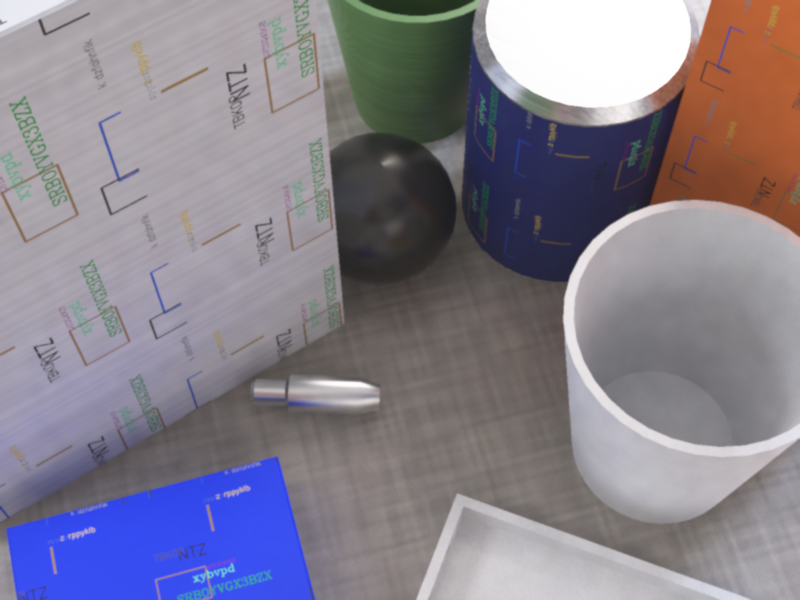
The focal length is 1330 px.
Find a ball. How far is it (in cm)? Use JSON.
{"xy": [389, 208], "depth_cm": 46.7}
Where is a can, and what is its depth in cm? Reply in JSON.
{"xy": [568, 122], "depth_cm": 41.8}
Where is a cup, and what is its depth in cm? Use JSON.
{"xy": [682, 356], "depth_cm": 47.9}
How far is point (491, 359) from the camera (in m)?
0.497
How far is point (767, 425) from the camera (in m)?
0.443
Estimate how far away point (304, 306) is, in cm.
47.3
